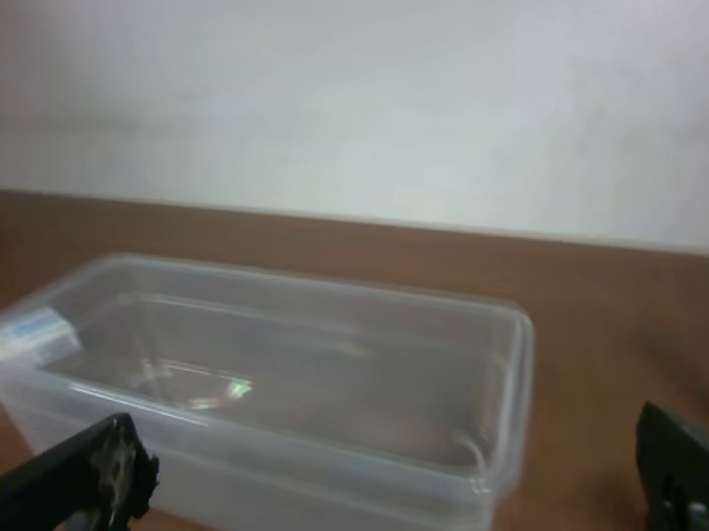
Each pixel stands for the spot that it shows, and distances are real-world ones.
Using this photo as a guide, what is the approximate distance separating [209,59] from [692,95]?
591 millimetres

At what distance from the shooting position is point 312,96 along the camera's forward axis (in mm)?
634

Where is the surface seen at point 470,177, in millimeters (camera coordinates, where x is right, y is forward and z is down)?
(147, 603, -111)

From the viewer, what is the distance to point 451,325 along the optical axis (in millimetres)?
295

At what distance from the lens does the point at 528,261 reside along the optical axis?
541 millimetres

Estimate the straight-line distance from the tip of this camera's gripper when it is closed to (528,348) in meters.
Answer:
0.181

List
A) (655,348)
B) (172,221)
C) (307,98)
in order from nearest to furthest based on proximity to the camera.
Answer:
(655,348) → (307,98) → (172,221)

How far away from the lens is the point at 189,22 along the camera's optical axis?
25.74 inches

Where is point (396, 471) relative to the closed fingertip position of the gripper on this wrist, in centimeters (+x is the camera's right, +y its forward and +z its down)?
(1.5, 10.1, 5.0)

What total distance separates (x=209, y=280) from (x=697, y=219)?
52.5 cm

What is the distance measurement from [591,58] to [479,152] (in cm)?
15.5

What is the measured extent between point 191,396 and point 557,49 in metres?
0.496

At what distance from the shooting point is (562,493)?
0.913 feet

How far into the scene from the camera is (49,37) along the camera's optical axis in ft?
2.461

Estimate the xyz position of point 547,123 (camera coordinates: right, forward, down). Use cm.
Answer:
(22.1, 53.9, -16.3)

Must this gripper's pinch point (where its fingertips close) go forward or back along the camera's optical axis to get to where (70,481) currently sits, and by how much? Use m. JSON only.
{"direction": "back", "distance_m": 0.024}

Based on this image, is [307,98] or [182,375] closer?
[182,375]

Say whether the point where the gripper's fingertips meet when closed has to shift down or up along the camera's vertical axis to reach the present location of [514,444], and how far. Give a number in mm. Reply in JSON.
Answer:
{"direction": "down", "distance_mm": 41}

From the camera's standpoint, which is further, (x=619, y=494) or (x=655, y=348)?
(x=655, y=348)

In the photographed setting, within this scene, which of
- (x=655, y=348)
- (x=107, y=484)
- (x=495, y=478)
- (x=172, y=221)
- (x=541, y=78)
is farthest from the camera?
(x=172, y=221)

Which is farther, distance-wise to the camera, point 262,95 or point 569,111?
point 262,95

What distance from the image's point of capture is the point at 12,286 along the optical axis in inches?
22.19

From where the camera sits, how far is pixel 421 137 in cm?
60.4

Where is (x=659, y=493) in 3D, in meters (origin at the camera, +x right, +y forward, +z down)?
(0.052, 0.080, 0.039)

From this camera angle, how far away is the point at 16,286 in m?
0.563

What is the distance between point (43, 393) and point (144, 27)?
59.7cm

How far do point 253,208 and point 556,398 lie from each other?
21.03 inches
